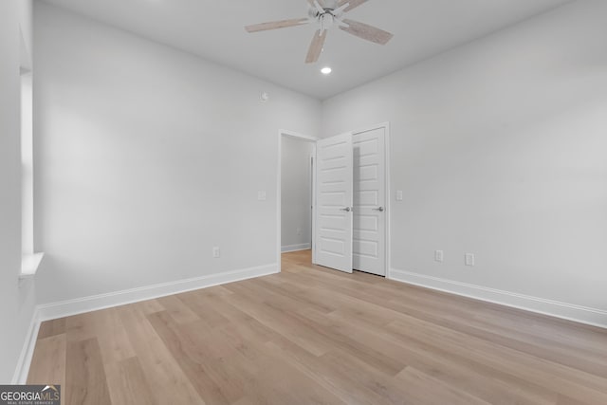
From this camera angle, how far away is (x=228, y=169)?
354cm

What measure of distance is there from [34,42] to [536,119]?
15.5ft

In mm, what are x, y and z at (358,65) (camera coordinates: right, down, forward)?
(730, -1829, 3535)

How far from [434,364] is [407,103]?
3087mm

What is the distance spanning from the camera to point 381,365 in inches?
66.7

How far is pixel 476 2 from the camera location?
93.7 inches

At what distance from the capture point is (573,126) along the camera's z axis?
2.40 meters

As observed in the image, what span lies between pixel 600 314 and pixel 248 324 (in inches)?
118

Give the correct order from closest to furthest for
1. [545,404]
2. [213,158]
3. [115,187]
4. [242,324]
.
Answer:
1. [545,404]
2. [242,324]
3. [115,187]
4. [213,158]

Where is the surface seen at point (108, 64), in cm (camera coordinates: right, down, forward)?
(-199, -140, 269)

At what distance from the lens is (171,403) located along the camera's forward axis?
137 cm

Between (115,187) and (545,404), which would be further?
(115,187)

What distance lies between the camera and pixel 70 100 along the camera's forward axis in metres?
2.49

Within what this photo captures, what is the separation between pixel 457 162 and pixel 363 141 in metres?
1.41

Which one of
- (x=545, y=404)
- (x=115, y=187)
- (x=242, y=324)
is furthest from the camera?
(x=115, y=187)

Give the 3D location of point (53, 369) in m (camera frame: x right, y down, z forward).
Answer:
(-1.55, 1.04, 1.64)

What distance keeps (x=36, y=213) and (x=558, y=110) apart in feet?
15.8

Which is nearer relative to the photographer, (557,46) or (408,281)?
(557,46)

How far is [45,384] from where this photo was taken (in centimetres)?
149

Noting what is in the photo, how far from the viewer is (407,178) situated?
3.57 meters

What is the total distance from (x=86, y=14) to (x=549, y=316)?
5.25 m

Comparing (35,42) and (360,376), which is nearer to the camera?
(360,376)

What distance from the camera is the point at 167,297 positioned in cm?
294
